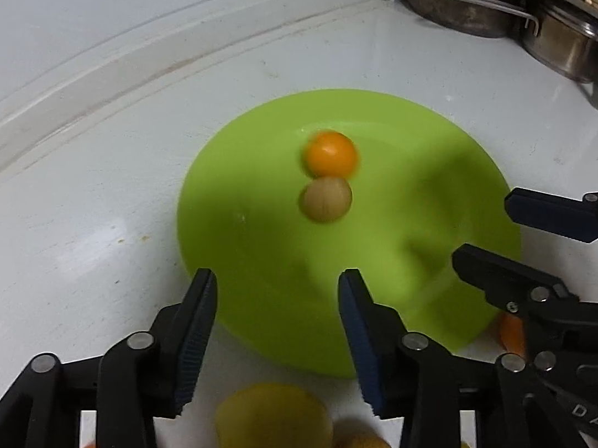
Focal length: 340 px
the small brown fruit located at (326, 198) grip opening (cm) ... 3
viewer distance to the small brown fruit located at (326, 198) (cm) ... 20
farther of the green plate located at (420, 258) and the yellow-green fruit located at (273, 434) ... green plate
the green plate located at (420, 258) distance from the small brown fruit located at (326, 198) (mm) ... 67
